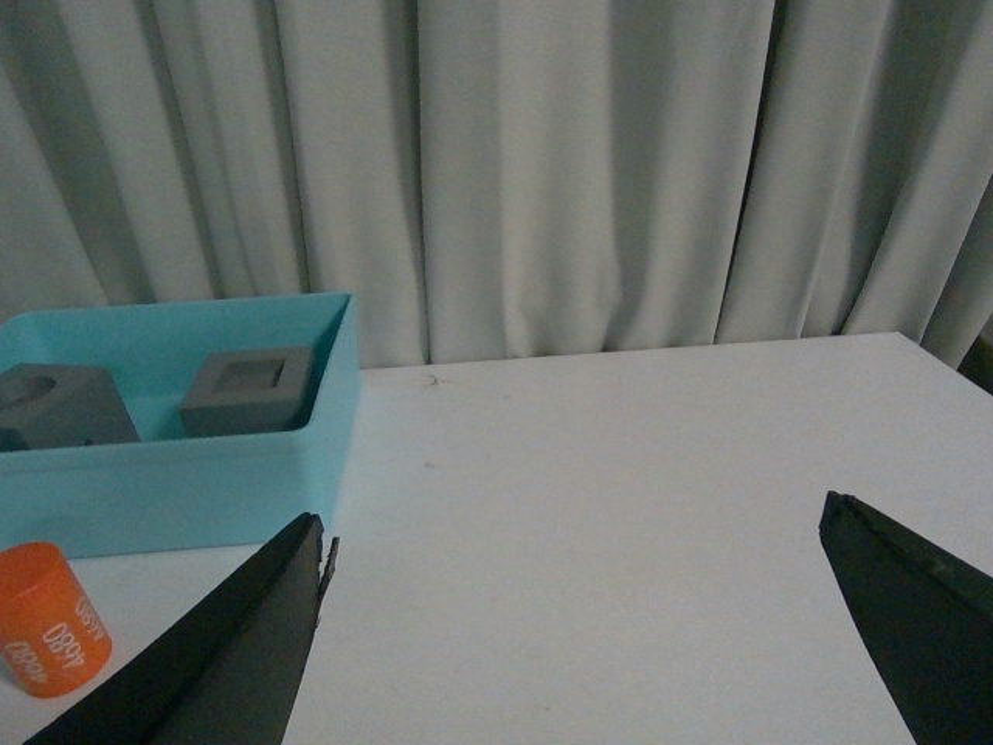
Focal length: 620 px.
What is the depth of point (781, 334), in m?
0.714
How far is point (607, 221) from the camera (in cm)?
63.1
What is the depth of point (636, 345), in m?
0.709
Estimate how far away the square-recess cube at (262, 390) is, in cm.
46.9
